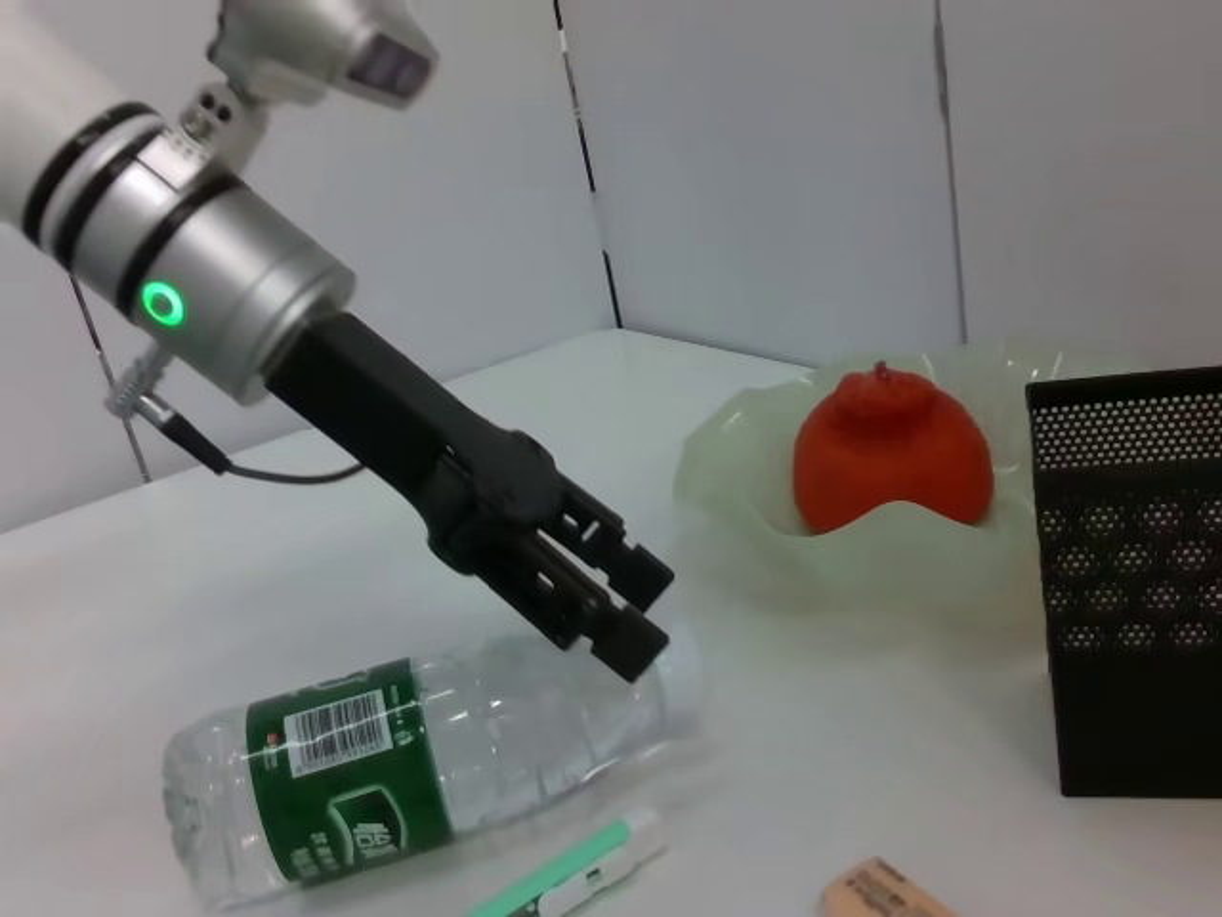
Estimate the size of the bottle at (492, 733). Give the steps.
Real size ≈ 17.1 cm
Edges: (172, 826), (699, 674)
Apparent size = √((699 − 172)² + (826 − 674)²) = 548 px
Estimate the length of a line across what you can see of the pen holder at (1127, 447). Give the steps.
Real size ≈ 12.4 cm
Edges: (1124, 377), (1124, 795)
Apparent size = 795 − 377 = 418 px
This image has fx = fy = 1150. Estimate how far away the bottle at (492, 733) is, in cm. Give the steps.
Depth = focal length × real size ÷ apparent size = 1150 × 17.1 ÷ 548 = 35.9 cm
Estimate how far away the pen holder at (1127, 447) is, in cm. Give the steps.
Depth = focal length × real size ÷ apparent size = 1150 × 12.4 ÷ 418 = 34.1 cm
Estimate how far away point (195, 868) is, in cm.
35.2
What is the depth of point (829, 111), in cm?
68.9
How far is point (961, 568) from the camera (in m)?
0.455
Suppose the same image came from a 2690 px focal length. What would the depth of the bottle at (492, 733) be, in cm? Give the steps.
Depth = focal length × real size ÷ apparent size = 2690 × 17.1 ÷ 548 = 83.9 cm
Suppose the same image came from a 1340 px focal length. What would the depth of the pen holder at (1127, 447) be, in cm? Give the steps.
Depth = focal length × real size ÷ apparent size = 1340 × 12.4 ÷ 418 = 39.8 cm
